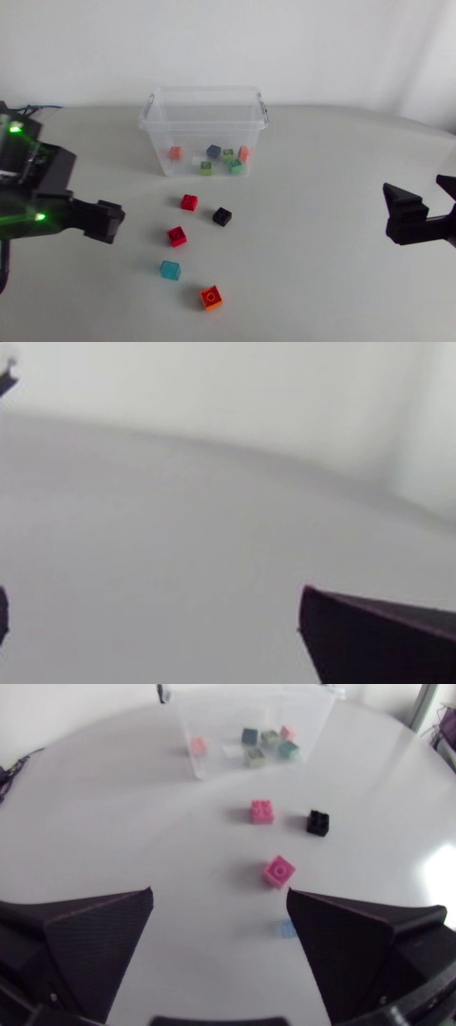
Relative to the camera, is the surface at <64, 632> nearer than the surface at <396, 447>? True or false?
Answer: True
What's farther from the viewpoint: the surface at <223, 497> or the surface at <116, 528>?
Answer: The surface at <223, 497>
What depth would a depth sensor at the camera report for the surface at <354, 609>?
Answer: ~9.3cm
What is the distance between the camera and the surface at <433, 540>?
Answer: ~66.6cm
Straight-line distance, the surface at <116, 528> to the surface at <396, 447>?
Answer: ~55.1cm
